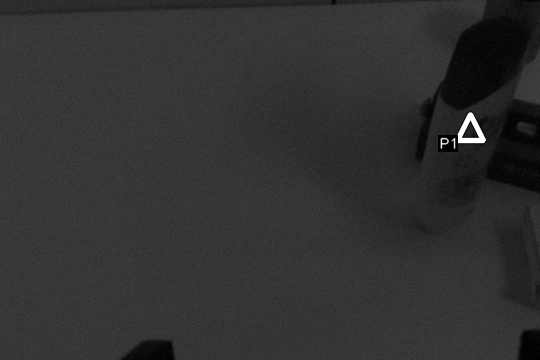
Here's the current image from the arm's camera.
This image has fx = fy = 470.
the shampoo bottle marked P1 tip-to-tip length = 17.9cm
